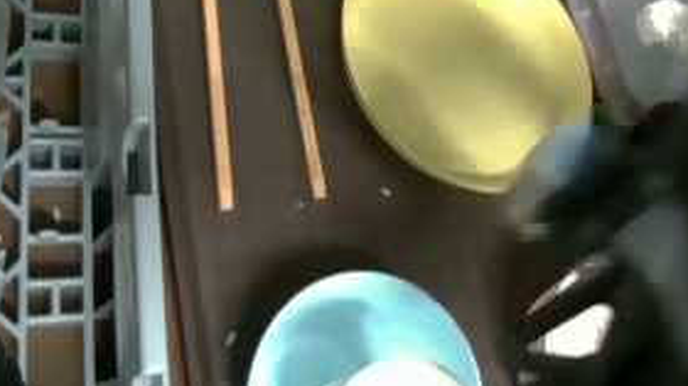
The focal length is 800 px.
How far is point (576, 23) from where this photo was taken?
571 millimetres

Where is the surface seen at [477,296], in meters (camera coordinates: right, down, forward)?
(0.078, 0.059, 0.472)

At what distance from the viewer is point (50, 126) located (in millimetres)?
388

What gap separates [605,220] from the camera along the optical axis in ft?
0.814

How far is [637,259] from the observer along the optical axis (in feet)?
0.781

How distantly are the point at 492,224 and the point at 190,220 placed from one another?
0.185m

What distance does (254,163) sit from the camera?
43.8cm

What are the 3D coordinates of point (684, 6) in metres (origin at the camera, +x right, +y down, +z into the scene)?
(0.229, -0.126, 0.520)

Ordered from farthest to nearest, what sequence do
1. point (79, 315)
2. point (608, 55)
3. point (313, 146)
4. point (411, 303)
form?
point (608, 55)
point (313, 146)
point (411, 303)
point (79, 315)

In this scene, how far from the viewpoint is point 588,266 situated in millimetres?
258

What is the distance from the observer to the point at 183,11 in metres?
0.444

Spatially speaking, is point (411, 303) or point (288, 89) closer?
point (411, 303)

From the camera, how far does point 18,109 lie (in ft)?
1.256

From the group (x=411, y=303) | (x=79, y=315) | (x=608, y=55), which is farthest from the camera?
(x=608, y=55)

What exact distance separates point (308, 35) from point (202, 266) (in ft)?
0.505

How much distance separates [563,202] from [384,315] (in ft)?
0.587

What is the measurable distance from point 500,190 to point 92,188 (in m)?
0.241

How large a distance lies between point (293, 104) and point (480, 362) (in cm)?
17.9

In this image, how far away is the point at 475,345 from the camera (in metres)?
0.462

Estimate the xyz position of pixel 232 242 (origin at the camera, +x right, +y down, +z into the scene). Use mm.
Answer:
(-58, 24, 421)

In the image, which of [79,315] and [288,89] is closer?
[79,315]

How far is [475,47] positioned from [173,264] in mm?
245
